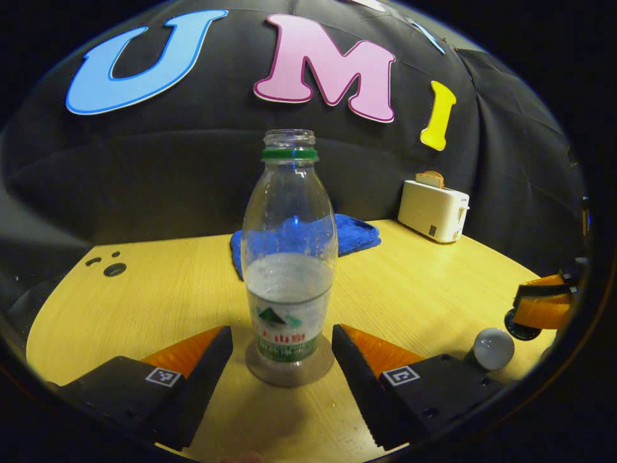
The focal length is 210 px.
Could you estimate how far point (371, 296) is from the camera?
13.54 inches

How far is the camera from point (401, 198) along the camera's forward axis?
2.045 ft

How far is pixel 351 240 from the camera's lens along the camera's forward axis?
18.86 inches

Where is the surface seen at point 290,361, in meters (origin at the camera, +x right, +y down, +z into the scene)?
(-0.012, 0.137, 0.155)

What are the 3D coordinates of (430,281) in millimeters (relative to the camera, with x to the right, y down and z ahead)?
(278, 122, 392)

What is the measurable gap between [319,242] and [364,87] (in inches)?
19.80

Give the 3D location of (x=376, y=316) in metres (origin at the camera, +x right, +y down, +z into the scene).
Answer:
(0.116, 0.153, 0.296)

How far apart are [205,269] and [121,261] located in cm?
21.4

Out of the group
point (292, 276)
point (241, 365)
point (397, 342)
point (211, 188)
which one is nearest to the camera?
point (292, 276)

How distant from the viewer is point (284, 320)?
0.125 metres

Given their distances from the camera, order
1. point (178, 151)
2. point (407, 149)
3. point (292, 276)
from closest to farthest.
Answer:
point (292, 276), point (178, 151), point (407, 149)

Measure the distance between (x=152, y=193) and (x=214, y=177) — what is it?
0.136m

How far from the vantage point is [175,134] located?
277mm

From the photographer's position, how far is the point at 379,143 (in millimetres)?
485

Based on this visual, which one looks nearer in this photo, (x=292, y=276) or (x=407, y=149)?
(x=292, y=276)

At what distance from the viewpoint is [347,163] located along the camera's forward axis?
481 millimetres

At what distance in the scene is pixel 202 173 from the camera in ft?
1.130

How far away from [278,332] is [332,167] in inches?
16.96

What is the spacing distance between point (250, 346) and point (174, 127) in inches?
16.56

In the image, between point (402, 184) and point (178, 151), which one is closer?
point (178, 151)

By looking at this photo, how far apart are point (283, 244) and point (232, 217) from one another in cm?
35.3

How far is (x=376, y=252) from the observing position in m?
0.494

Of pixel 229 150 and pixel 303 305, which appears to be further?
pixel 229 150
